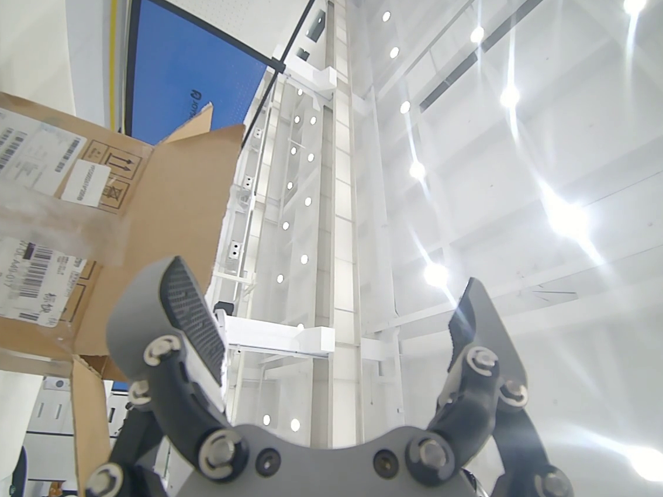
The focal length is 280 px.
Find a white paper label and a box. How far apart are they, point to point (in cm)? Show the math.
White paper label: at (86, 183), depth ≈ 25.2 cm
Box: at (167, 192), depth ≈ 26.0 cm
Gap in the image plane ≈ 7.6 cm
Depth gap = 26.0 - 25.2 = 0.8 cm
Straight-line distance = sqrt(gap in the image plane^2 + depth gap^2) = sqrt(7.6^2 + 0.8^2) = 7.6 cm
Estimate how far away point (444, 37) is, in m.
4.514
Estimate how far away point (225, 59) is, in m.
2.058
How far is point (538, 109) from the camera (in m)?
3.410
